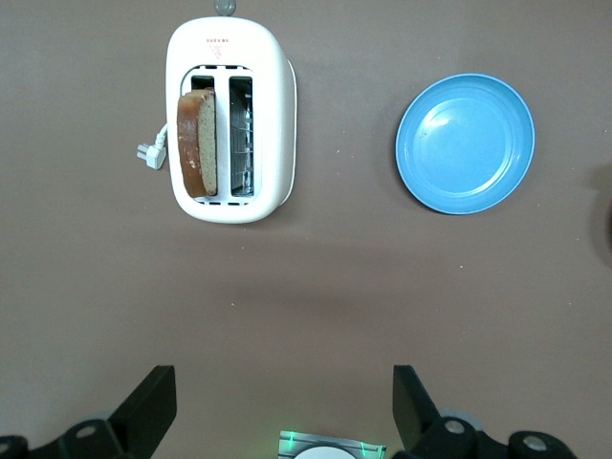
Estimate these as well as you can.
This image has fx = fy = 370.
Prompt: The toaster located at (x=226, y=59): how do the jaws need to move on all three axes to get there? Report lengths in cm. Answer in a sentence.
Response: Travel 7.7cm left, 22.4cm up and 24.2cm forward.

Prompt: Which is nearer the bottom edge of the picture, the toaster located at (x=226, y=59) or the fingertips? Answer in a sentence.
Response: The fingertips are nearer the bottom of the picture than the toaster located at (x=226, y=59).

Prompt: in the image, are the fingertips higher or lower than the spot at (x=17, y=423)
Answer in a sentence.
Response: In the image, the fingertips appear higher than the spot at (x=17, y=423).

